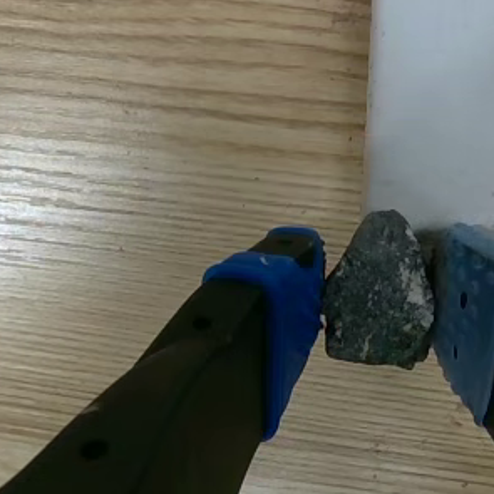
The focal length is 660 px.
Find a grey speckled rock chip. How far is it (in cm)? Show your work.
Location: (377, 292)
Edges: (325, 289), (431, 289)
Apparent size = 431 - 325 = 106 px
True size ~ 2.1 cm
Depth = focal length * true size / apparent size = 660 * 2.1 / 106 = 13.1 cm
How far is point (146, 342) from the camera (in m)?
0.15
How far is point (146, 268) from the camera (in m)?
0.14
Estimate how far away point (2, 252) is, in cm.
14.8
